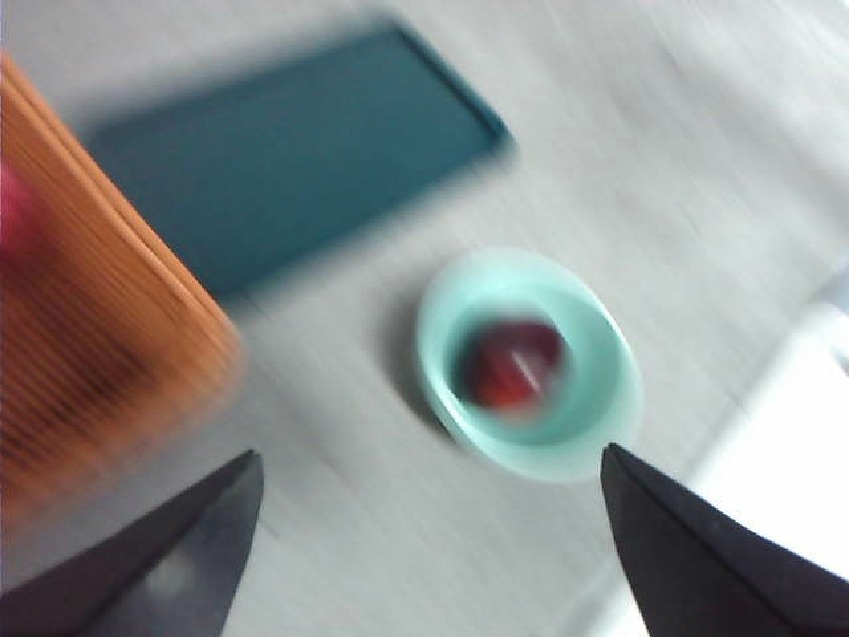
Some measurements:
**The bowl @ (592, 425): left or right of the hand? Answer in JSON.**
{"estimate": "right"}

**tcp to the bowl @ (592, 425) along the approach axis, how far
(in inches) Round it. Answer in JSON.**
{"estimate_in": 7}

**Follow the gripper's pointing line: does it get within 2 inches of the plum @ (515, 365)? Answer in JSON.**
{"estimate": false}

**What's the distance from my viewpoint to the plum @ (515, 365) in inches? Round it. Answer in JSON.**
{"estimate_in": 13}

